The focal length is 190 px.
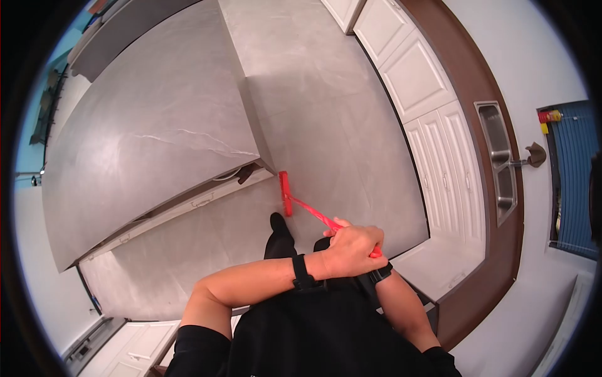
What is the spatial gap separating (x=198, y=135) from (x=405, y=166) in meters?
1.556

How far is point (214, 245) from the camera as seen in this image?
1339 millimetres

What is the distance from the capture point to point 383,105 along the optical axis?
4.760 ft

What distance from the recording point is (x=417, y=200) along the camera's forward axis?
1.528m

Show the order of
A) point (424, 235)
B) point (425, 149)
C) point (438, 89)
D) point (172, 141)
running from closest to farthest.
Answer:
point (172, 141) < point (438, 89) < point (425, 149) < point (424, 235)

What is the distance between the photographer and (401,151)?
1.500 m

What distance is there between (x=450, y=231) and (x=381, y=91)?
130.7 cm

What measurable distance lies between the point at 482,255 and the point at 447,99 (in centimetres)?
102.7

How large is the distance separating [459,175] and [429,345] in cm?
113.4

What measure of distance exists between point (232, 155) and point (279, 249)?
1.967ft

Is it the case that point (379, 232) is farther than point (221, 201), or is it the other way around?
point (221, 201)

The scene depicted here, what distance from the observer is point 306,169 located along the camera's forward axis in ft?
4.593

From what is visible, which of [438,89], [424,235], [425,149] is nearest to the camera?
[438,89]

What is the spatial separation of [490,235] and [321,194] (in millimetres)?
1233

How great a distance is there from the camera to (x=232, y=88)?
1.573ft

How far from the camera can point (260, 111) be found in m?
1.363

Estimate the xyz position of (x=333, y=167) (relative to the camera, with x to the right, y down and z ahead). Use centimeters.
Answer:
(18.4, -24.0, 142.8)

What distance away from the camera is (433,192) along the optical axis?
1.288 meters

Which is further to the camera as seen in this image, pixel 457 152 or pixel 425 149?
pixel 425 149

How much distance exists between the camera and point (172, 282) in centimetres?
129.9

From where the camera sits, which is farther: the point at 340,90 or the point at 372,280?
the point at 340,90

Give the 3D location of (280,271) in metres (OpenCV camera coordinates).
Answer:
(-0.047, 0.122, 0.308)

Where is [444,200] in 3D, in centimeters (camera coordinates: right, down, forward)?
(100.7, 0.7, 117.2)
